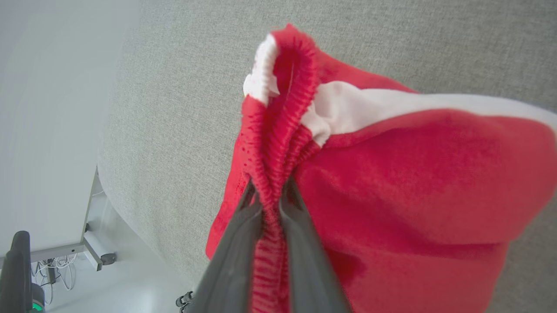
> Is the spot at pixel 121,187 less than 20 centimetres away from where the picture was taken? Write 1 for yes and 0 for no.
0
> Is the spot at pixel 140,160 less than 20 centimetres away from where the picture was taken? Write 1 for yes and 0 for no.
0
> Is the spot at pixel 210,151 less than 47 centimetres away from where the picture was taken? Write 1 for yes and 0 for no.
1
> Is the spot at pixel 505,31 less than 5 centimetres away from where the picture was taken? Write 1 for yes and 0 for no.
0
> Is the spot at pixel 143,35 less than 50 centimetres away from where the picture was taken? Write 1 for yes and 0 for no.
1
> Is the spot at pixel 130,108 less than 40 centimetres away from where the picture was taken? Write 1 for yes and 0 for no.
1
